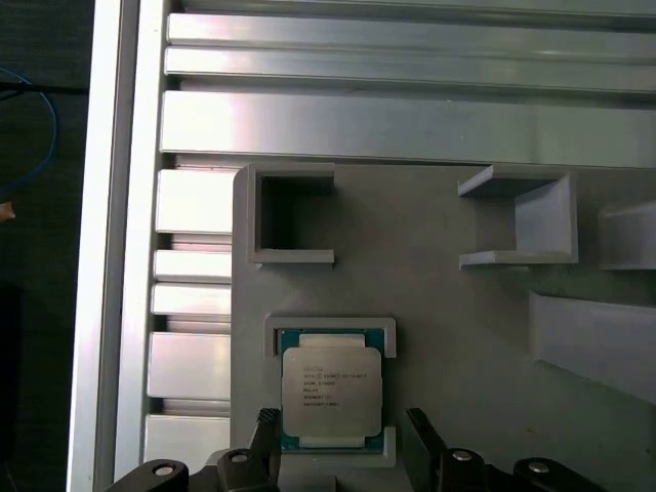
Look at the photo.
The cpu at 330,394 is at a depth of 17.3 centimetres.
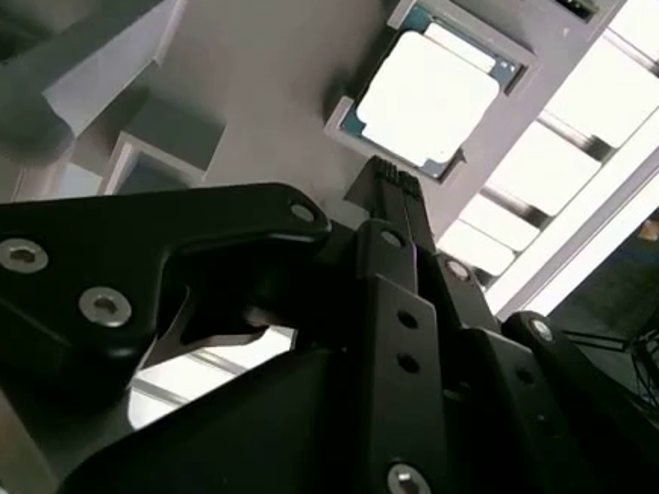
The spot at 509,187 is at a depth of 26.8 centimetres.
